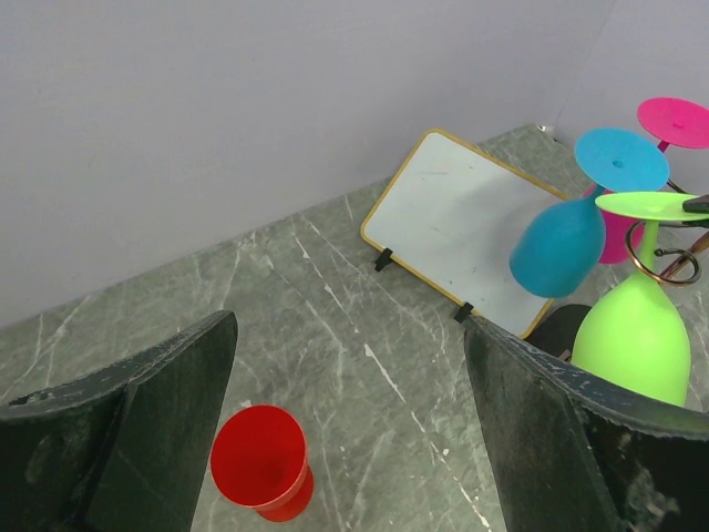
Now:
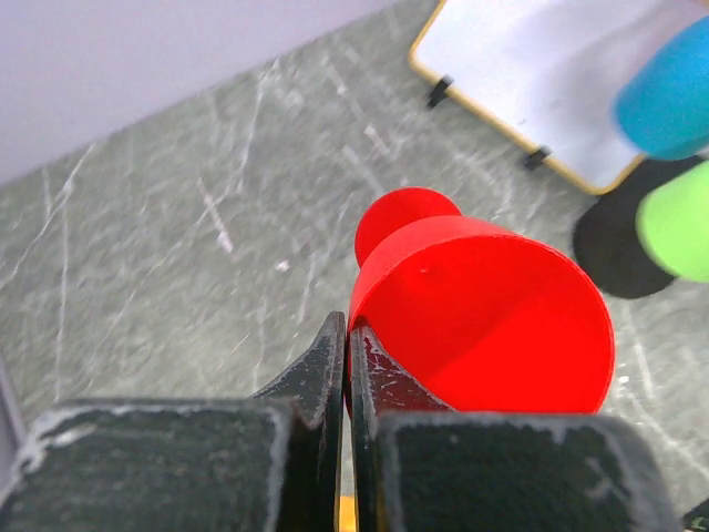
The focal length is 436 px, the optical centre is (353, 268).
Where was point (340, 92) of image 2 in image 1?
[304, 258]
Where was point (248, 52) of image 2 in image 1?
[231, 226]
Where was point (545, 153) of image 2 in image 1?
[470, 307]
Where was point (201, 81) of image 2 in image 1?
[189, 247]
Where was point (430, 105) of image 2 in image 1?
[377, 269]
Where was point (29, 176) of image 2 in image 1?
[26, 322]
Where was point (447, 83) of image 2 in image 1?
[390, 251]
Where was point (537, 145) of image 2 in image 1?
[462, 302]
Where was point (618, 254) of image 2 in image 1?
hidden
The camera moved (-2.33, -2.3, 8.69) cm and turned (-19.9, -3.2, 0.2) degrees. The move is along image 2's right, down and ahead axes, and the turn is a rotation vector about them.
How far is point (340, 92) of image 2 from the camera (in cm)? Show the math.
Same point in image 1: (304, 258)
Lens distortion: small
Corrected for the turn = (304, 258) rotated by (19.9, 3.2, -0.2) degrees = (326, 99)
Disparity in x = 326 - 340 = -14 px
Pixels from centre = 326 - 353 = -27 px
Depth = (focal length × move right - pixels from centre × move ahead) / disparity = (436 × (-2.33) - (-27) × 8.69) / (-14) = (-1015.88 - (-234.63)) / (-14) = -781.25 / (-14) = 55.8 cm
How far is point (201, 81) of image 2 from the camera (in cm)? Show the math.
Same point in image 1: (189, 247)
Lens distortion: small
Corrected for the turn = (189, 247) rotated by (19.9, 3.2, -0.2) degrees = (204, 89)
Disparity in y = 89 - 81 = 8 px, too small to triangulate
Estimated depth ≈ 56.2 cm
